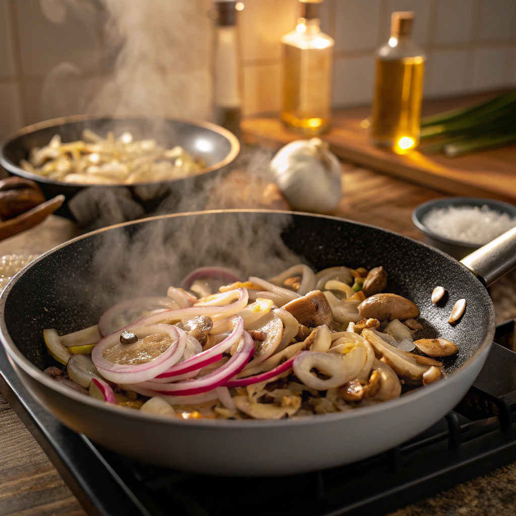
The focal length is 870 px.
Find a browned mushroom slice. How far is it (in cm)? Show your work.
Location: (388, 307)
Opposite edges: (358, 306), (418, 309)
Size in pixels = √((418 - 358)² + (309 - 306)²) = 60 px
Physical size ≈ 4.0 cm
Distance from the camera = focal length × physical size / size in pixels = 870 × 4.0 / 60 = 58.0 cm
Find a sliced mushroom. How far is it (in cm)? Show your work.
Location: (268, 407)
Opposite edges: (236, 407), (300, 406)
Size in pixels = √((300 - 236)² + (407 - 406)²) = 64 px
Physical size ≈ 3.5 cm
Distance from the camera = focal length × physical size / size in pixels = 870 × 3.5 / 64 = 47.6 cm
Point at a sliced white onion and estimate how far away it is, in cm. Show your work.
Location: (140, 368)
Opposite edges: (97, 367), (185, 342)
Size in pixels = √((185 - 97)² + (367 - 342)²) = 91 px
Physical size ≈ 5.2 cm
Distance from the camera = focal length × physical size / size in pixels = 870 × 5.2 / 91 = 49.7 cm
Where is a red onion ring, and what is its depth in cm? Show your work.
Location: (210, 378)
Opposite edges: (156, 393), (253, 352)
Size in pixels = √((253 - 156)² + (393 - 352)²) = 105 px
Physical size ≈ 5.8 cm
Distance from the camera = focal length × physical size / size in pixels = 870 × 5.8 / 105 = 48.1 cm
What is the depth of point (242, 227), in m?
0.65
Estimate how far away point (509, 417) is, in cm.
49.3
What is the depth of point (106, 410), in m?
0.42
